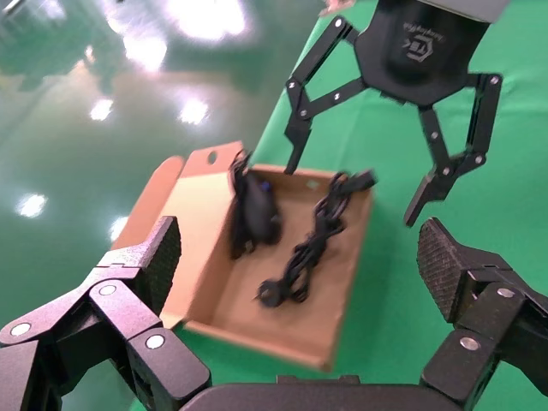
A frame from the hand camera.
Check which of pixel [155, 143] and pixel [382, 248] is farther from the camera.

pixel [155, 143]

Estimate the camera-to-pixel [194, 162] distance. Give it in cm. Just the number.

66.3

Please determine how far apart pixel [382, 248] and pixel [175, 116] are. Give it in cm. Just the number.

49.9

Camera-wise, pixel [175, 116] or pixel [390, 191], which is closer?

pixel [390, 191]

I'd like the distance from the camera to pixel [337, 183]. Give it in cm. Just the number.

46.8

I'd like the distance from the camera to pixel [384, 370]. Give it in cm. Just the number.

40.8

